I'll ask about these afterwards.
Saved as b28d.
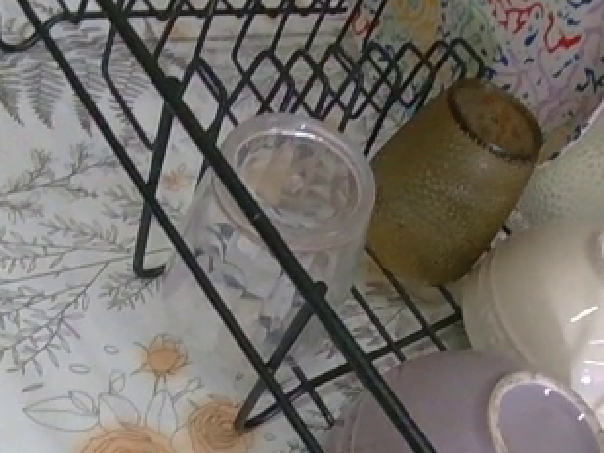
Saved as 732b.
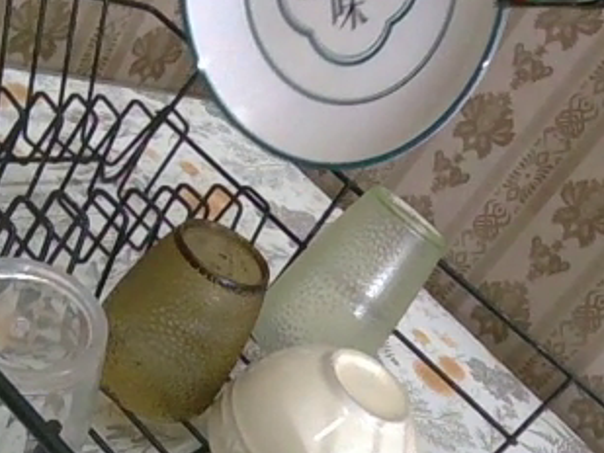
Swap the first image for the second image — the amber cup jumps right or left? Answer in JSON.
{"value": "left"}
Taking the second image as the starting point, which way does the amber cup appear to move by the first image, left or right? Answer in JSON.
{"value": "right"}
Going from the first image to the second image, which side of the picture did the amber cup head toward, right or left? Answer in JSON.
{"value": "left"}
